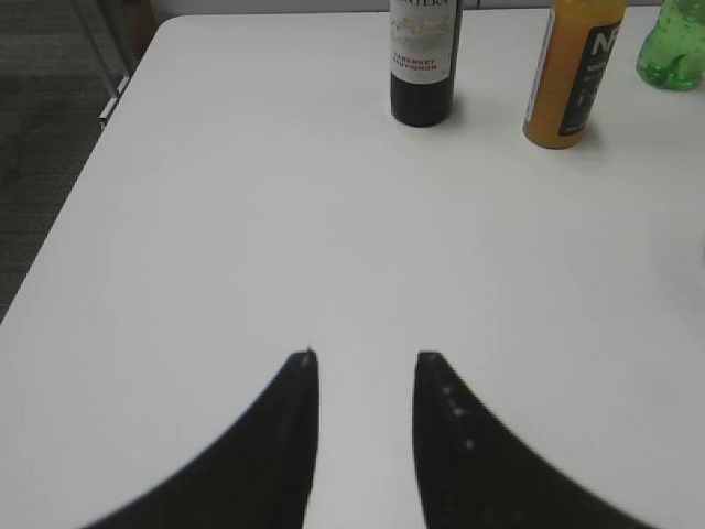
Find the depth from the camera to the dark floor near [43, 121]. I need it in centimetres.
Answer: Estimated at 182.2 centimetres.
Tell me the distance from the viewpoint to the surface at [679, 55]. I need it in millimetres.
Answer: The surface at [679, 55] sits about 516 millimetres away.
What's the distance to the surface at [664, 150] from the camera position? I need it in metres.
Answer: The depth is 0.485 metres.
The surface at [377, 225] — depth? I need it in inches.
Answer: Looks like 18.0 inches.
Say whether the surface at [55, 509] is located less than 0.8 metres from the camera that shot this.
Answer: yep
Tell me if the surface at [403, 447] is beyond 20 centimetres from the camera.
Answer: yep
